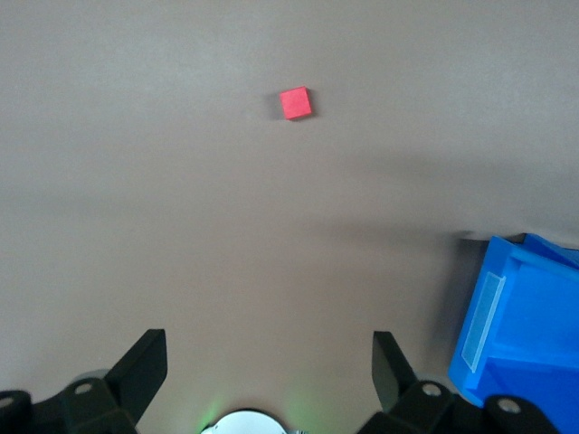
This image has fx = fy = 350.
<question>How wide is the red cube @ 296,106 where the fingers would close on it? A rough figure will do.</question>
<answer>about 3 cm</answer>
